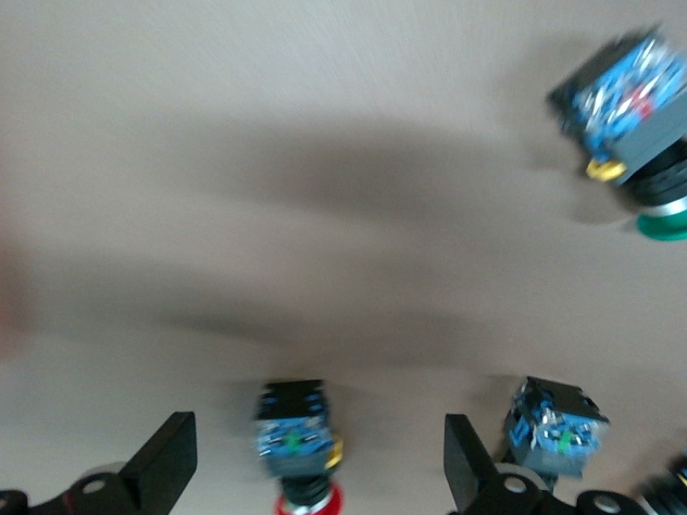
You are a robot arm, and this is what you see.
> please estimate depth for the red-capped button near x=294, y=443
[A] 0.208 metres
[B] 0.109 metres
A
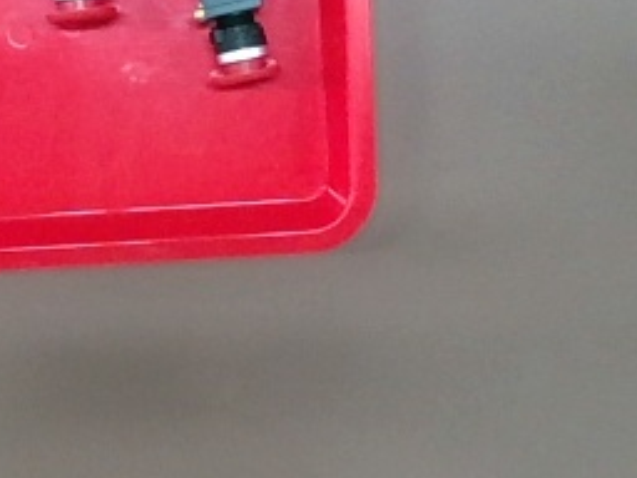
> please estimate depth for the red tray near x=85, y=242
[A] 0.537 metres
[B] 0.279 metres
A
